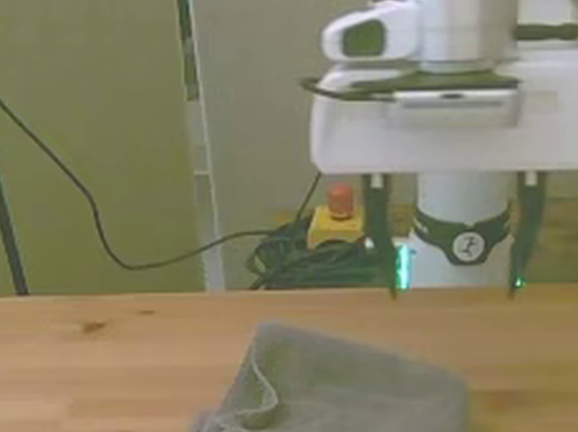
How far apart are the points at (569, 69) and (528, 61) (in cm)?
2.7
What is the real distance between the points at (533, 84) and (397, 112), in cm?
9.4
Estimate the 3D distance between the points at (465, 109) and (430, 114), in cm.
2.4
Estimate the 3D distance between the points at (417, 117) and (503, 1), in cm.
9.5
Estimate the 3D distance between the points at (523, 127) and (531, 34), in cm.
6.1
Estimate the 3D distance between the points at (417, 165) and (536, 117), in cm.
8.7
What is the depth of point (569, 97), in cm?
67.3
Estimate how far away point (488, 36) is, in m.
0.640
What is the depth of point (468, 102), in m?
0.684
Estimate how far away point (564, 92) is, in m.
0.674
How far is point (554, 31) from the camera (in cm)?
66.9
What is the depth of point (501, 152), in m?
0.694
